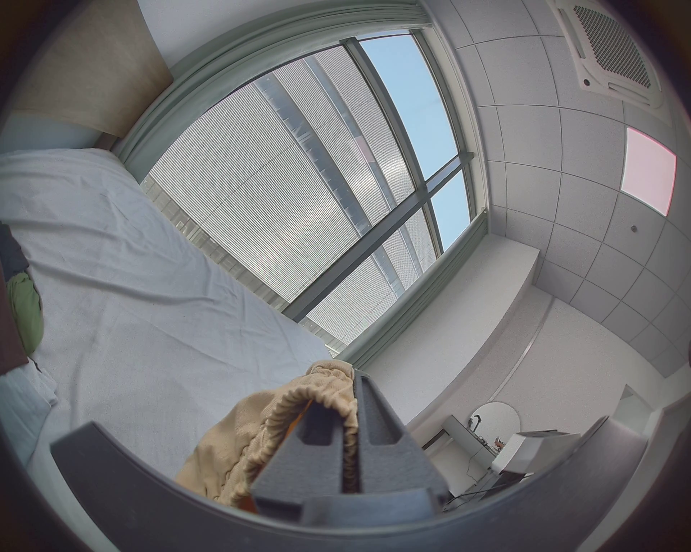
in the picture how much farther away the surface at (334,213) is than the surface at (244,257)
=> roughly 21 cm
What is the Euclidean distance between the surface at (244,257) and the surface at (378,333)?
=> roughly 140 cm
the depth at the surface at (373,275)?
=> roughly 167 cm
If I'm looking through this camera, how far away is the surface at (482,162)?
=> roughly 158 cm
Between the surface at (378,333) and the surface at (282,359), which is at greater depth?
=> the surface at (378,333)
